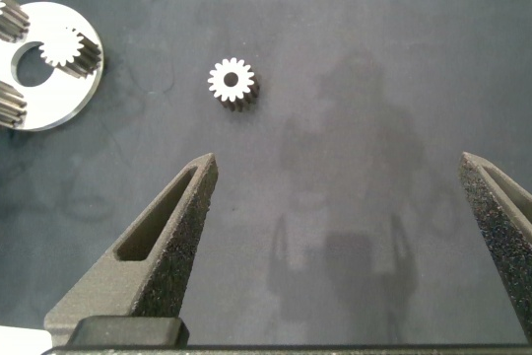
<question>What's the range from the camera to the smaller gear at 234,83? [mm] Reply in plain English.</question>
<answer>Seen from the camera, the smaller gear at 234,83 lies at a depth of 300 millimeters.</answer>
<question>Does the width of the smaller gear at 234,83 exceed 20 millimeters?</question>
<answer>Yep</answer>
<question>If I'm looking through this camera, how far away is the round silver plate? [mm] Reply in plain English.</question>
<answer>Relative to the camera, the round silver plate sits at a depth of 316 millimeters.</answer>
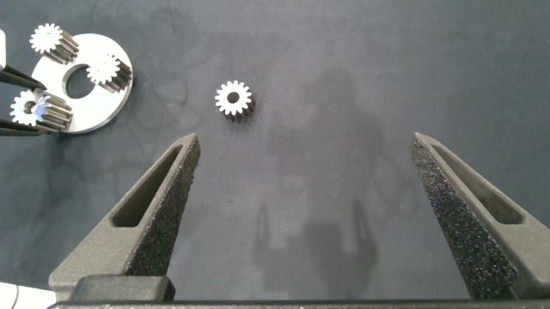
<question>What's the range from the camera to the smaller gear at 109,72? [mm] Reply in plain English.</question>
<answer>Seen from the camera, the smaller gear at 109,72 lies at a depth of 329 millimeters.</answer>
<question>Does the width of the starburst gear at 235,103 exceed 20 millimeters?</question>
<answer>Yep</answer>
<question>If I'm looking through this camera, how far away is the starburst gear at 235,103? [mm] Reply in plain English.</question>
<answer>Relative to the camera, the starburst gear at 235,103 sits at a depth of 315 millimeters.</answer>
